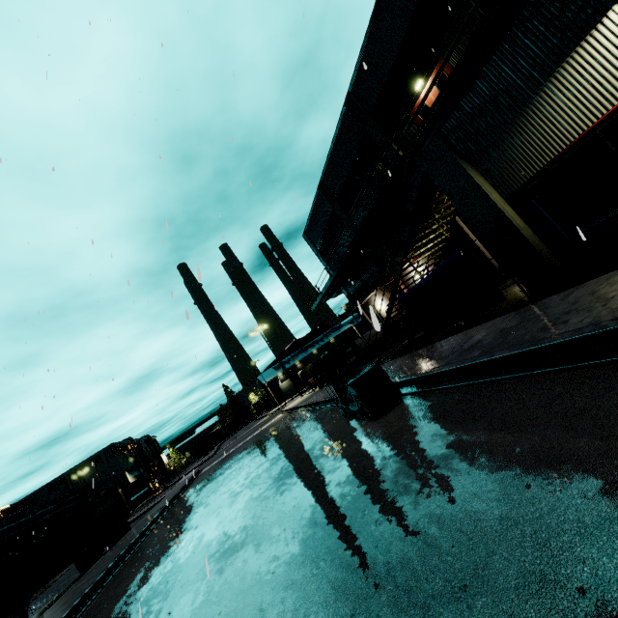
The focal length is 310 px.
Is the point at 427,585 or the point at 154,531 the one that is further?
the point at 154,531

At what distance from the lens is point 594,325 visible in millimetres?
4266

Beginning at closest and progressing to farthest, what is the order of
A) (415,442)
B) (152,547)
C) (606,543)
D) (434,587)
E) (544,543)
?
(606,543), (544,543), (434,587), (415,442), (152,547)

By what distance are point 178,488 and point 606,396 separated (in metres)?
34.4

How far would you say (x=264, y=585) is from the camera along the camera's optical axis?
4.17 meters

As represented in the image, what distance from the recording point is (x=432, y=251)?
1316cm

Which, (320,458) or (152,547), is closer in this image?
(320,458)

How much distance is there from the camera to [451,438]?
4594 mm

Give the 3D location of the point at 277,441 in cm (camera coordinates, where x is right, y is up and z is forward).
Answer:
(-169, -717, 1669)

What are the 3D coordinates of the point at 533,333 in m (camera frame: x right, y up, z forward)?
(4.10, -0.45, 5.64)

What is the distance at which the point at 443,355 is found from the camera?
342 inches

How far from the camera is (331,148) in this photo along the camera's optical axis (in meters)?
23.9

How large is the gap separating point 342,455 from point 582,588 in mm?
5728

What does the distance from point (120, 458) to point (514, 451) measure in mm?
98079

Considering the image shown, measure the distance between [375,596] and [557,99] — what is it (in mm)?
8332

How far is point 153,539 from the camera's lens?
1342cm

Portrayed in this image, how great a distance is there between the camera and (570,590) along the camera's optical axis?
6.18 feet

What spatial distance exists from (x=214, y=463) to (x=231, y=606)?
3146 cm

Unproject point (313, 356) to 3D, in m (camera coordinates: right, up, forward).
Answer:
(0.81, -8.93, 57.72)

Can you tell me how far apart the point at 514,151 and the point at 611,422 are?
6294mm

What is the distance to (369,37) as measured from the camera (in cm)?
1695

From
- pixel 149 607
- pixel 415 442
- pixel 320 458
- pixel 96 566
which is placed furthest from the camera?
pixel 96 566

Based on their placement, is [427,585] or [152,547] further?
[152,547]
